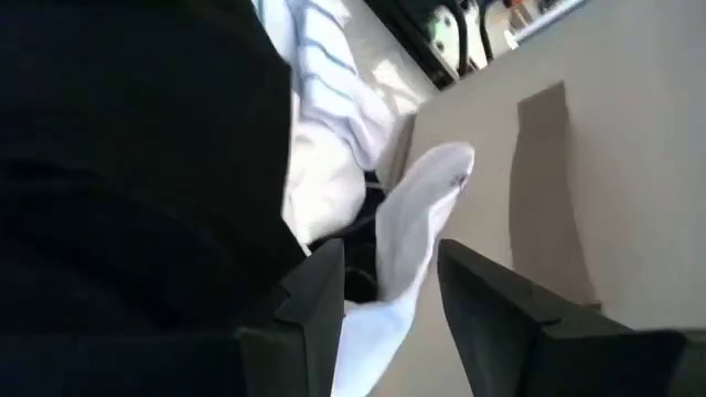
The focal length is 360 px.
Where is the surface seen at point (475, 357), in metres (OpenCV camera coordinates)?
(0.027, 0.036, 0.079)

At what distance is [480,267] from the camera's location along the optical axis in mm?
84

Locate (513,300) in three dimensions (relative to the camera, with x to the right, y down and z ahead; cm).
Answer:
(3.1, 2.0, 6.7)

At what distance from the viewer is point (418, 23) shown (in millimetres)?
327

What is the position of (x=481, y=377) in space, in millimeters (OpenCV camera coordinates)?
(28, 39, 77)

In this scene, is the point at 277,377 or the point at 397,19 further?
the point at 397,19

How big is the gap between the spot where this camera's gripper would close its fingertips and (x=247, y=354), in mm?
75

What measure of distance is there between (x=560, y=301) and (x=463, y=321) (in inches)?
0.93

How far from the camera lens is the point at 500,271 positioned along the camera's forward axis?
3.21 inches

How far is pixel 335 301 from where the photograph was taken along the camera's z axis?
0.09 m

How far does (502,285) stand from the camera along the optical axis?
0.07 m

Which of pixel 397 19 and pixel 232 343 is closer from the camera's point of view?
pixel 232 343

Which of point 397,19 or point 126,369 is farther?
point 397,19

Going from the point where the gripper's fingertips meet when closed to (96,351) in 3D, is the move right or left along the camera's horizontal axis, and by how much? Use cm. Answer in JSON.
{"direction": "left", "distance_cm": 3.6}

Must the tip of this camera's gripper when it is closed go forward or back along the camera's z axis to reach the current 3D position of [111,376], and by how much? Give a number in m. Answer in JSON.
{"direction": "back", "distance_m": 0.074}

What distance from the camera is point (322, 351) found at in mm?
80

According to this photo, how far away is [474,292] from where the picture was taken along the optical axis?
7.9 cm

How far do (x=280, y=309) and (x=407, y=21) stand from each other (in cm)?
32.4

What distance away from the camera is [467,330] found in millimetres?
83

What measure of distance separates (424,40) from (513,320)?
320 millimetres

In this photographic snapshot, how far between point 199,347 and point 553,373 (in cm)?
5.0

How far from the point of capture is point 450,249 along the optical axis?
9.7cm

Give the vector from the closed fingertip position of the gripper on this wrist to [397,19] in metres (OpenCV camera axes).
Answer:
(0.030, -0.182, 0.214)
